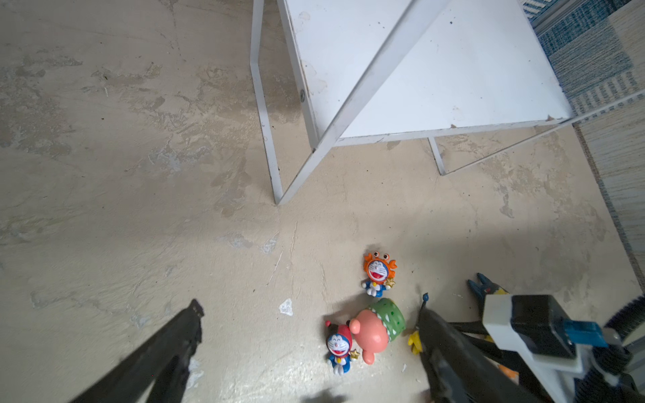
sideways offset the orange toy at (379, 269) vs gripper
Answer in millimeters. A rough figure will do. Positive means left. -90
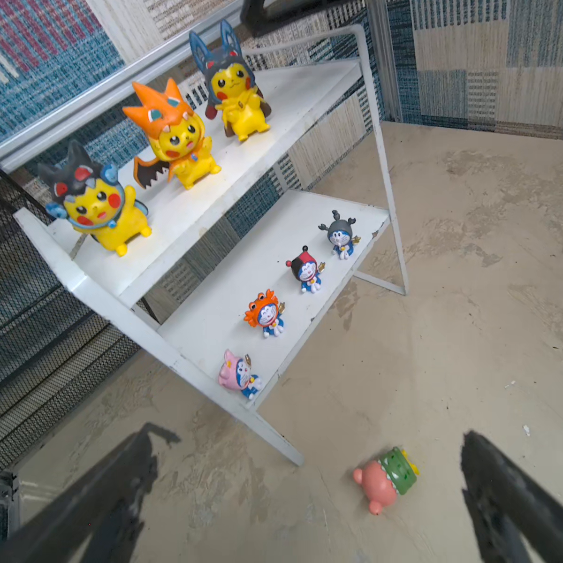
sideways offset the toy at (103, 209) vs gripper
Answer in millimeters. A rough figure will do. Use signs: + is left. +124
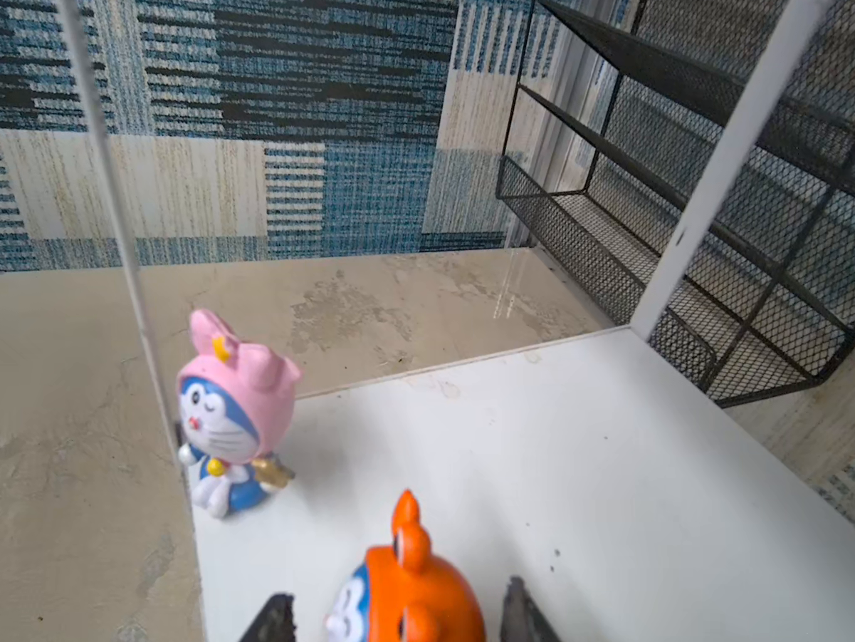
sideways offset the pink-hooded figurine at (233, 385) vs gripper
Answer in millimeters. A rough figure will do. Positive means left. +37
